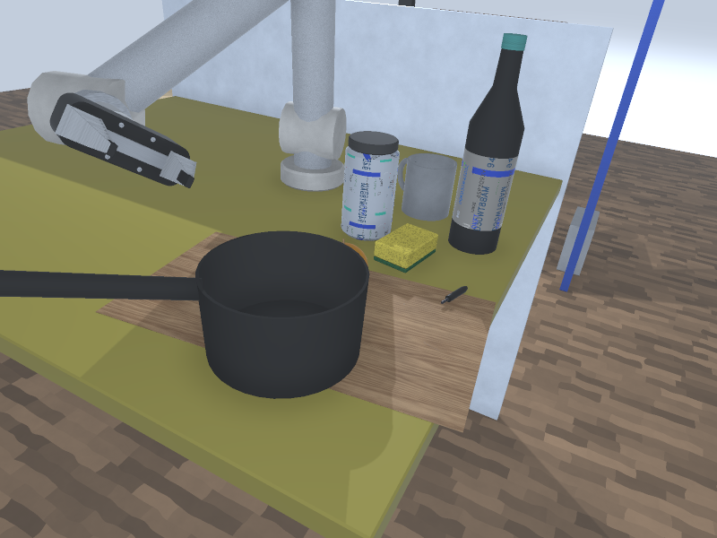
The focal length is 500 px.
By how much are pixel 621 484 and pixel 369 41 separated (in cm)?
127.1

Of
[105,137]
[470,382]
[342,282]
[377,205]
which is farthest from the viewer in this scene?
[377,205]

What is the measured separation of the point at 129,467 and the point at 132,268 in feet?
2.632

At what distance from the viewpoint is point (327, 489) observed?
39.8 centimetres

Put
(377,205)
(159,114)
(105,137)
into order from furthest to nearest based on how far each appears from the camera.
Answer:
1. (159,114)
2. (377,205)
3. (105,137)

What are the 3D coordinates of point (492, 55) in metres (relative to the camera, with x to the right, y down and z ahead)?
(0.281, -0.449, 1.053)

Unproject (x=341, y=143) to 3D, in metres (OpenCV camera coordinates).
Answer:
(-0.031, -0.237, 0.953)

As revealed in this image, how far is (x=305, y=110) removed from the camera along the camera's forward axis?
34.58 inches

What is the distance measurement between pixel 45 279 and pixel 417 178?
56.6 cm

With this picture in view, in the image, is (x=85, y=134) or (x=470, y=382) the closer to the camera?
(x=85, y=134)

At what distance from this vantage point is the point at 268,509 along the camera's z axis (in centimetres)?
116.6

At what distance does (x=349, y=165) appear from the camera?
2.386ft

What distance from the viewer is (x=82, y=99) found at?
49.7 cm

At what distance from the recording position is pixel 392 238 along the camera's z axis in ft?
2.363

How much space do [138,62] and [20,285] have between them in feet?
1.222

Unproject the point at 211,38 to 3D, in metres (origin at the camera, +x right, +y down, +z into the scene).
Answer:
(-0.203, -0.318, 0.691)

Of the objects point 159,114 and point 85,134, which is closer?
point 85,134

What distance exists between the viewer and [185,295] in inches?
18.31

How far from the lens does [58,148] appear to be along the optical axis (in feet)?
3.406

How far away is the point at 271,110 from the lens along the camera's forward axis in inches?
54.06

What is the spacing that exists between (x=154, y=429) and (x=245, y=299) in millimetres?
183

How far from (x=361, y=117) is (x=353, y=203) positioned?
58.1cm
